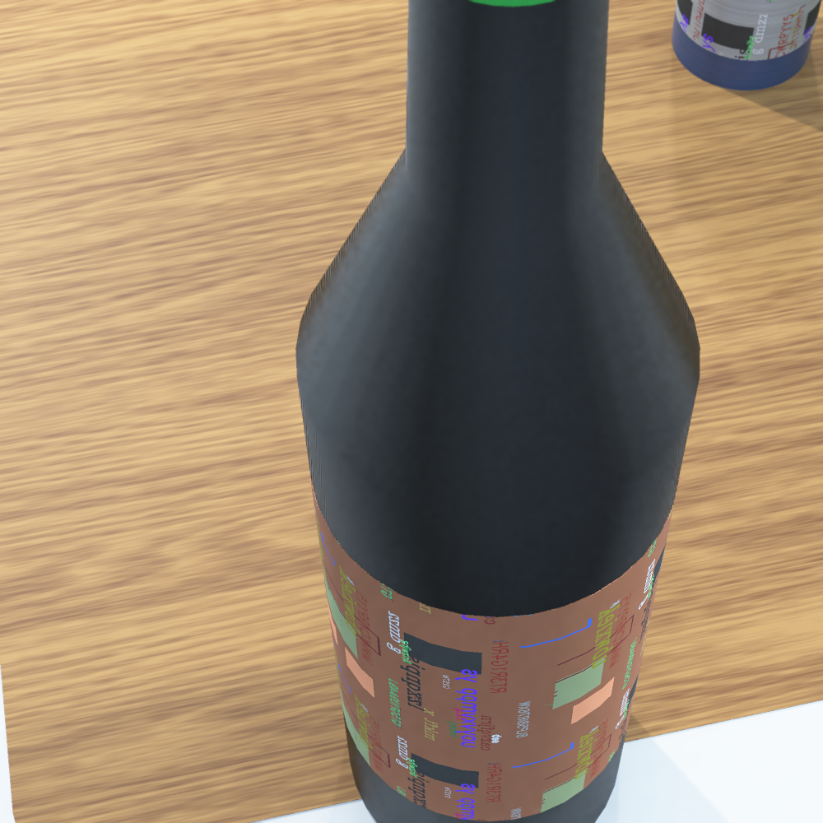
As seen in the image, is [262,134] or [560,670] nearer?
[560,670]

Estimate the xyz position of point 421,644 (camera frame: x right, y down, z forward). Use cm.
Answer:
(0.2, 4.7, 34.0)

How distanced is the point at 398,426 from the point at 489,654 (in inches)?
2.72

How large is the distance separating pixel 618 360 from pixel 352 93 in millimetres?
349

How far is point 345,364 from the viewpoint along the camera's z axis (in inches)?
11.56

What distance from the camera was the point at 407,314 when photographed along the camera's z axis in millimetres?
277

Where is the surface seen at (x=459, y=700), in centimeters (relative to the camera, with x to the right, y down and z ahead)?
(1.0, 6.2, 35.7)

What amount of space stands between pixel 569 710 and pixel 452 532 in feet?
0.287

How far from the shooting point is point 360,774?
441 mm

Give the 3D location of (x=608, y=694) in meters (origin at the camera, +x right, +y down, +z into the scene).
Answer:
(0.044, 0.064, 0.377)

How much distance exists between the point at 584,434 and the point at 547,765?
130 millimetres

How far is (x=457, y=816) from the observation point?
1.356ft

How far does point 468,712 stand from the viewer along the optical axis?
14.20 inches

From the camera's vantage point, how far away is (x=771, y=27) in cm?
58.2

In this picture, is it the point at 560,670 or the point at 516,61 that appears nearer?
the point at 516,61

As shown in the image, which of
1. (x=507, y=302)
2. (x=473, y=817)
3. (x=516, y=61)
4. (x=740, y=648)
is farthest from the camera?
(x=740, y=648)

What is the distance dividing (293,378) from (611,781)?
0.171 metres

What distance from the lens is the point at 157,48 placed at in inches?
24.66

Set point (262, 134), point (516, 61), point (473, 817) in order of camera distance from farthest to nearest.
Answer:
point (262, 134), point (473, 817), point (516, 61)

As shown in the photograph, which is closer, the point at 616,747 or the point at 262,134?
the point at 616,747

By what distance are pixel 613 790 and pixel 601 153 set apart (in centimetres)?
24.5

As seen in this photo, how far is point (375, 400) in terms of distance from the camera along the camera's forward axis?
0.950 feet

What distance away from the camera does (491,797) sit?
1.314ft
